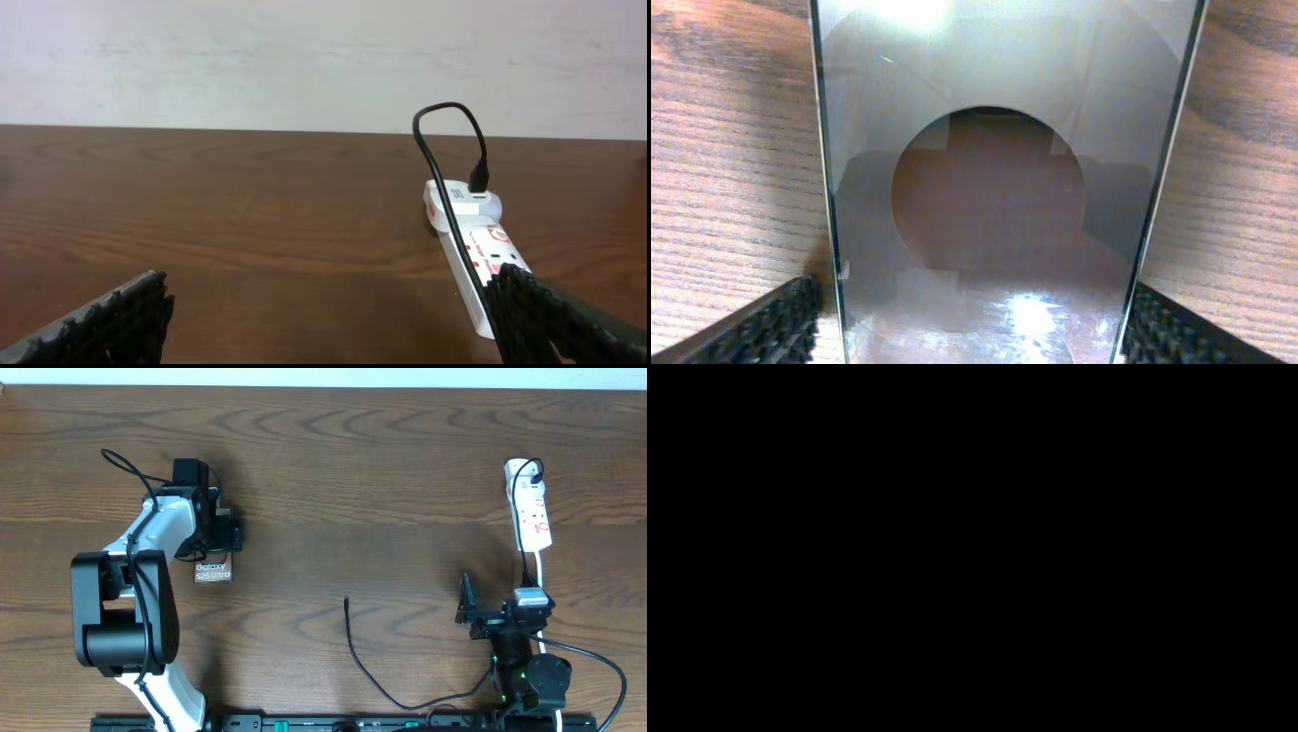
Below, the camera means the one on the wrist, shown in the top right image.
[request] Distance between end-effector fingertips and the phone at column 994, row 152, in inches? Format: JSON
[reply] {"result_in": 1.8}
